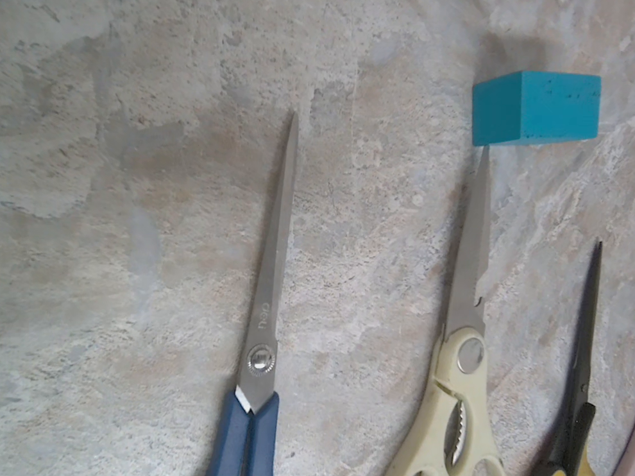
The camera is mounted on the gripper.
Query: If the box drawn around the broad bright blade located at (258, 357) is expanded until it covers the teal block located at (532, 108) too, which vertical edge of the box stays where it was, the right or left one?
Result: Left
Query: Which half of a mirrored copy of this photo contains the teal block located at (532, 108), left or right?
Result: Left
